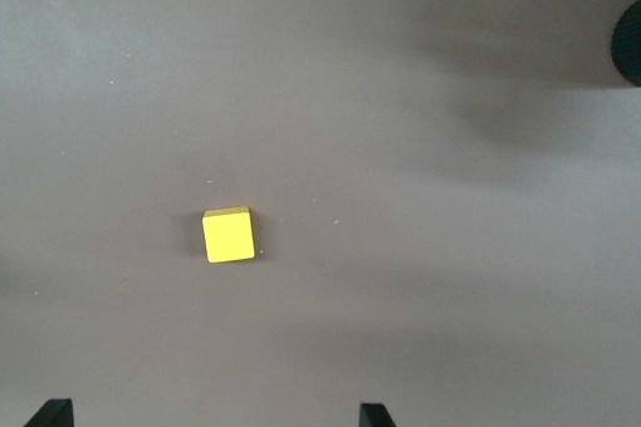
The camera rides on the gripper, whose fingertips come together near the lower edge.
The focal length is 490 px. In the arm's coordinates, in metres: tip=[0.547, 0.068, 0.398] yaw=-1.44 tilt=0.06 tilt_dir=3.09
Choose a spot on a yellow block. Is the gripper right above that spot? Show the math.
Yellow block: pixel (226, 226)
Going straight down, the gripper lands at: (243, 236)
Gap right in the picture ≈ -0.017 m
Gap up in the picture ≈ 0.011 m
Picture right, in the arm's axes = (cos(yaw), sin(yaw)) = (cos(-1.44), sin(-1.44)) = (0.130, -0.991)
Picture up, in the arm's axes = (-sin(yaw), cos(yaw)) = (0.991, 0.130)
Move = gap right × picture right + gap up × picture up = -0.017 × (0.130, -0.991) + 0.011 × (0.991, 0.130) = (0.009, 0.018) m
New position = tip + move = (0.547, 0.068) + (0.009, 0.018) = (0.556, 0.086) m
Length of the move = √(0.009² + 0.018²) = 0.02012 m
Lined up (within 0.02 m)? 0.02012 ≥ 0.02, so no
